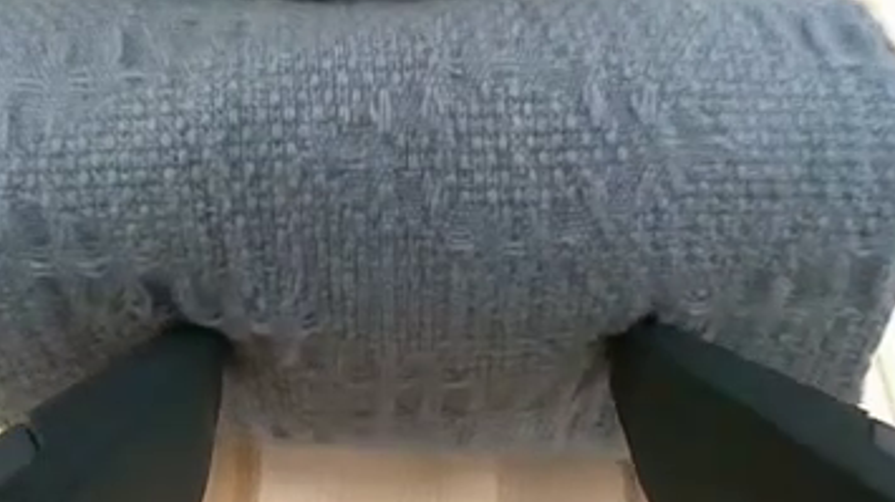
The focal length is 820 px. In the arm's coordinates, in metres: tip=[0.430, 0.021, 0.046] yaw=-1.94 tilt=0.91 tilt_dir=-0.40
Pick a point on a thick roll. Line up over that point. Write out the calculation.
Thick roll: at (394, 190)
Spot straight below the gripper: (433, 353)
Error right in the image ≈ -0.008 m
Error up in the image ≈ 0.009 m
Image right, in the arm's axes = (cos(yaw), sin(yaw)) = (cos(-1.94), sin(-1.94)) = (-0.361, -0.933)
Image up, in the arm's axes = (-sin(yaw), cos(yaw)) = (0.933, -0.361)
Move = error right × image right + error up × image up = -0.008 × (-0.361, -0.933) + 0.009 × (0.933, -0.361) = (0.011, 0.004) m
Goal = tip + move = (0.430, 0.021) + (0.011, 0.004) = (0.441, 0.025) m
Length of the move = √(0.011² + 0.004²) = 0.012 m
Lined up to begin with (within 0.02 m)? 0.012 < 0.02, so yes
